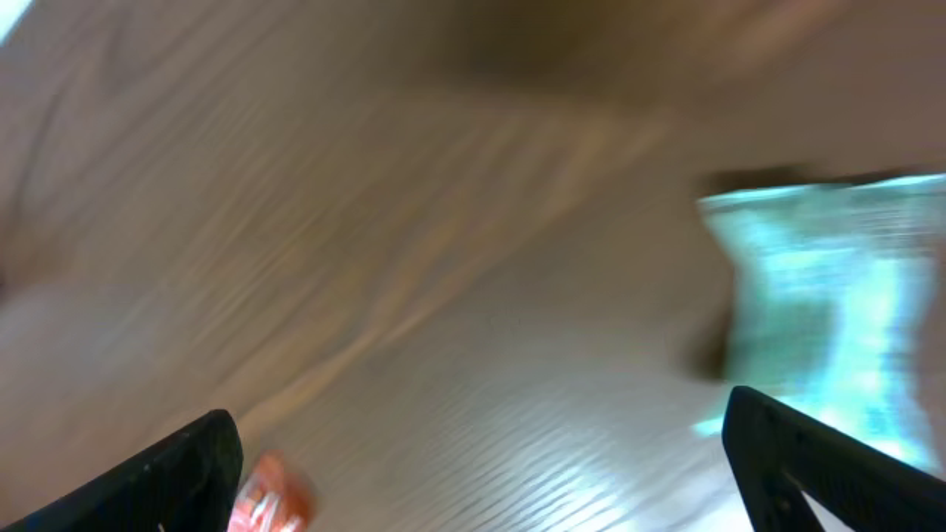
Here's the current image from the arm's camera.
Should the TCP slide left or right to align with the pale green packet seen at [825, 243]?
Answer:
right
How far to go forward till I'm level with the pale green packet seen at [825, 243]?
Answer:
13.1 centimetres
